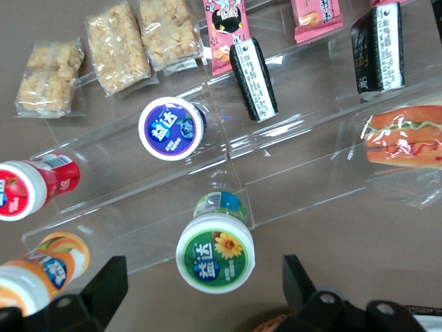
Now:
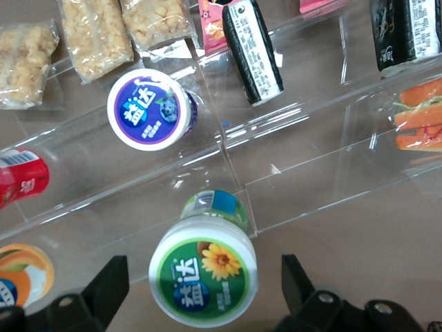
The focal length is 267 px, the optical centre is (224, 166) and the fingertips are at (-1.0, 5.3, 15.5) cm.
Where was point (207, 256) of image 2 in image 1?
[218, 241]
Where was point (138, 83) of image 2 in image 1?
[163, 108]
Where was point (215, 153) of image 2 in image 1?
[222, 162]
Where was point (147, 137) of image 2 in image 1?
[169, 150]
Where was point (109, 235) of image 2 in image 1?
[135, 225]
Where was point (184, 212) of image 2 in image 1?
[197, 209]
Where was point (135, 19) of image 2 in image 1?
[153, 42]
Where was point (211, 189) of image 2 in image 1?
[218, 190]
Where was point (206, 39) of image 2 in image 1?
[214, 61]
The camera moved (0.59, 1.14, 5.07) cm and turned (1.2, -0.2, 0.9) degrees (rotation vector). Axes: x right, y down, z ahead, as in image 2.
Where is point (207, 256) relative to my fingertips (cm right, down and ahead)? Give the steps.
Same point in image 1: (218, 241)
Lens distortion: small
Corrected for the turn = (218, 241) rotated by (-1.2, 0.2, -0.9) degrees = (220, 247)
Parallax in x = 220 − 207 = 13 px
Pixels from centre = 220 − 224 = -4 px
Depth = (focal length × move right − pixels from centre × move ahead) ÷ parallax = (267 × 0.59 − (-4) × 5.07) ÷ 13 = (157.53 − (-20.28)) ÷ 13 = 177.81 ÷ 13 = 13.7 cm
Right of the camera = (x − centre x) × depth ÷ focal length = (207 − 224) × 13.7 ÷ 267 = -0.9 cm
Down from the camera = (y − centre y) × depth ÷ focal length = (256 − 166) × 13.7 ÷ 267 = 4.6 cm
From the fingertips = (right, down, depth) − fingertips = (-0.9, 4.6, 13.7) − (-1.0, 5.3, 15.5) = (0.1, -0.7, -1.8) cm
Between the fingers? yes
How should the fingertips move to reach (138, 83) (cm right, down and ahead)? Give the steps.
Same point in image 1: (163, 108)
Lens distortion: small
Corrected for the turn = (163, 108) rotated by (-1.2, 0.2, -0.9) degrees = (163, 115)
Parallax in y = 115 − 83 = 32 px
Pixels from centre = 115 − 166 = -51 px
Depth = (focal length × move down − pixels from centre × move ahead) ÷ parallax = (267 × 1.14 − (-51) × 5.07) ÷ 32 = (304.38 − (-258.57)) ÷ 32 = 562.95 ÷ 32 = 17.6 cm
Right of the camera = (x − centre x) × depth ÷ focal length = (138 − 224) × 17.6 ÷ 267 = -5.7 cm
Down from the camera = (y − centre y) × depth ÷ focal length = (83 − 166) × 17.6 ÷ 267 = -5.5 cm
From the fingertips = (right, down, depth) − fingertips = (-5.7, -5.5, 17.6) − (-1.0, 5.3, 15.5) = (-4.7, -10.8, 2.1) cm
Between the fingers? no
